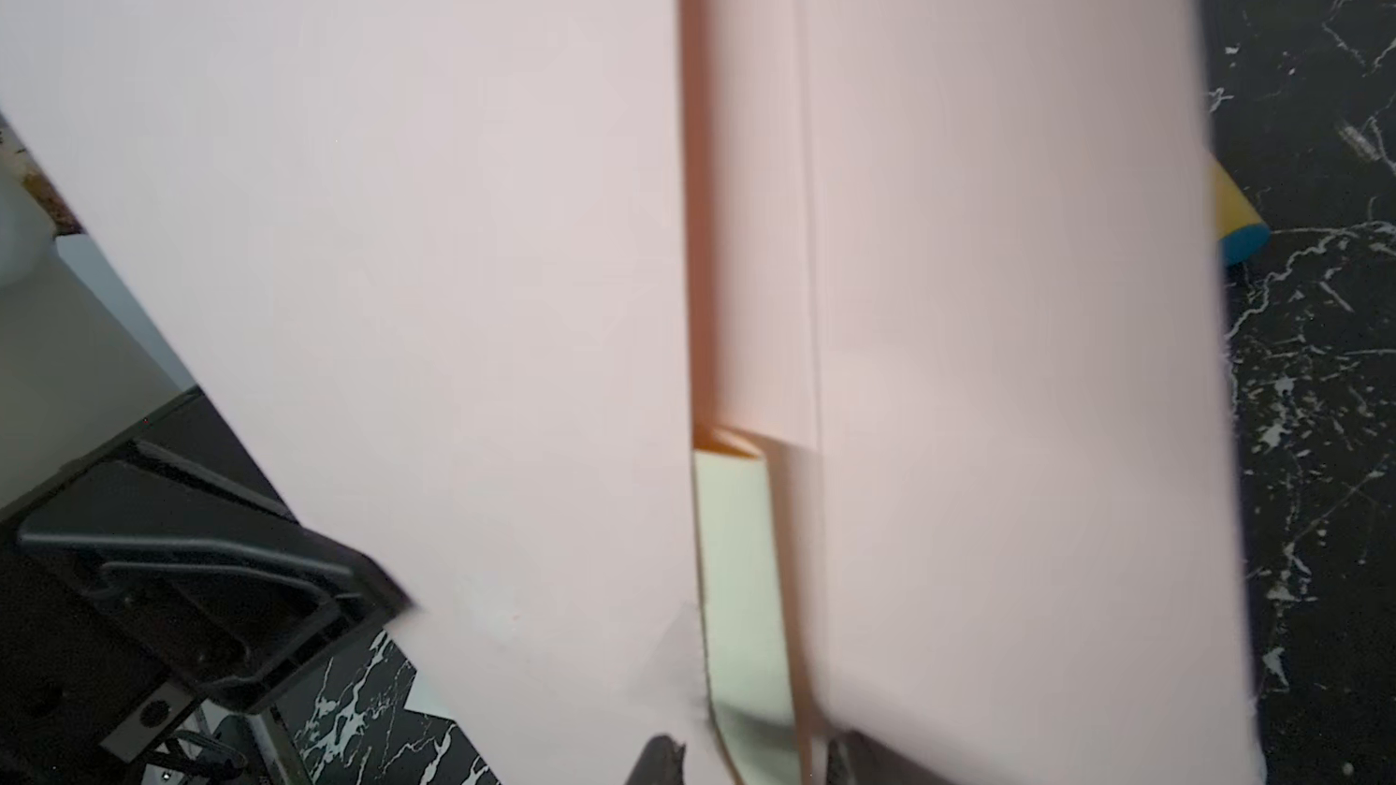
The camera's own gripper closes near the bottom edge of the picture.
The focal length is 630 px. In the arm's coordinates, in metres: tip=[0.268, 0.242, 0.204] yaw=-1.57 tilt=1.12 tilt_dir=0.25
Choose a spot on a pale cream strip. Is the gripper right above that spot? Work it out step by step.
Pale cream strip: at (738, 577)
Spot straight below the gripper: (759, 764)
Gap right in the picture ≈ 0.012 m (measured in the arm's xy plane; from this camera angle, the point appears left of the landing spot)
Gap up in the picture ≈ 0.015 m
Picture right, in the arm's axes = (cos(yaw), sin(yaw)) = (cos(-1.57), sin(-1.57)) = (0.001, -1.000)
Picture up, in the arm's axes = (-sin(yaw), cos(yaw)) = (1.000, 0.001)
Move = gap right · picture right + gap up · picture up = 0.012 · (0.001, -1.000) + 0.015 · (1.000, 0.001) = (0.015, -0.012) m
New position = tip + move = (0.268, 0.242) + (0.015, -0.012) = (0.283, 0.230) m
Length of the move = √(0.015² + (-0.012)²) = 0.019 m
Lined up (within 0.02 m)? 0.019 < 0.02, so yes
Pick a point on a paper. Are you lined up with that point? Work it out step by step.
Paper: at (370, 226)
Spot straight below the gripper: (759, 764)
Gap right in the picture ≈ -0.013 m
Gap up in the picture ≈ 0.043 m
Picture right, in the arm's axes = (cos(yaw), sin(yaw)) = (cos(-1.57), sin(-1.57)) = (0.001, -1.000)
Picture up, in the arm's axes = (-sin(yaw), cos(yaw)) = (1.000, 0.001)
Move = gap right · picture right + gap up · picture up = -0.013 · (0.001, -1.000) + 0.043 · (1.000, 0.001) = (0.043, 0.013) m
New position = tip + move = (0.268, 0.242) + (0.043, 0.013) = (0.311, 0.255) m
Length of the move = √(0.043² + 0.013²) = 0.045 m
Lined up (within 0.02 m)? 0.045 ≥ 0.02, so no
